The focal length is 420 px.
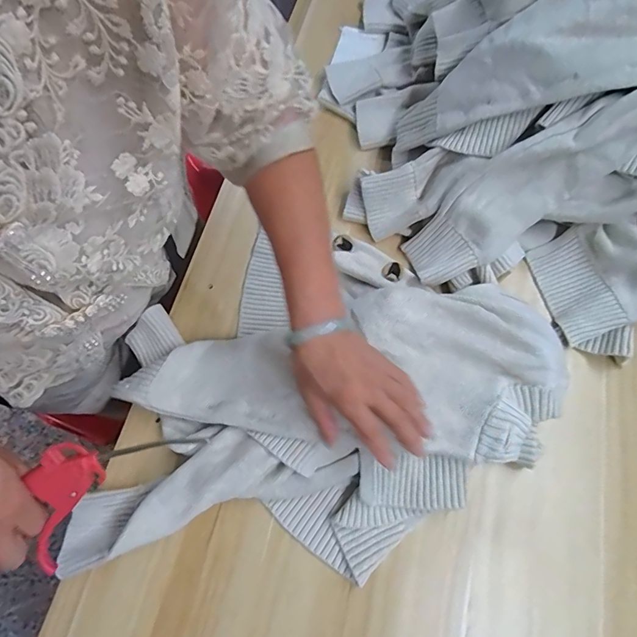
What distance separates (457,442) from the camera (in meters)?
0.419

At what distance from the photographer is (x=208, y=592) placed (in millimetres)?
439

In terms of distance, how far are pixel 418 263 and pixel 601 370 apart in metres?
0.258

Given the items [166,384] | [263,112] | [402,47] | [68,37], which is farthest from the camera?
[402,47]

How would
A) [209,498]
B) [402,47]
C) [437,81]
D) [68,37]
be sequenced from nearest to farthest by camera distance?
[68,37], [209,498], [437,81], [402,47]

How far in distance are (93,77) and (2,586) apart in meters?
1.337

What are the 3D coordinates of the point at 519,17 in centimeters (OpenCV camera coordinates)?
(24.0, -35.9, 49.9)

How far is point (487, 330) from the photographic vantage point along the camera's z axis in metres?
0.437

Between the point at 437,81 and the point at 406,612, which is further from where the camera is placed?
the point at 437,81

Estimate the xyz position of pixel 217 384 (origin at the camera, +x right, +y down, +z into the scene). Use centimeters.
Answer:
(-11.2, 7.4, 46.6)

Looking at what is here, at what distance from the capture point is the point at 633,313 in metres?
0.496

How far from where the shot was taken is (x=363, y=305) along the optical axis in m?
0.463

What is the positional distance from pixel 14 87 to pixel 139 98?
0.208 feet

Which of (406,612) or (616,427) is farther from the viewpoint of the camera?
(616,427)

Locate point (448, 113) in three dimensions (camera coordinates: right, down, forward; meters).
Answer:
(0.166, -0.261, 0.532)

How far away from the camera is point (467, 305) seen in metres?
0.445

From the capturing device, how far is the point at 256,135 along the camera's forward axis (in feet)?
1.143

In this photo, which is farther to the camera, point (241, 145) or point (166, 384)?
point (166, 384)

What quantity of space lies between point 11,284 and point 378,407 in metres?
0.293

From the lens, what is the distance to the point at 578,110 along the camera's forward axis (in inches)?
18.15

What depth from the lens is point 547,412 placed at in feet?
1.455

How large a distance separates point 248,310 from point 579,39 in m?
0.484

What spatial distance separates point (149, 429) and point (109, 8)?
41.6cm
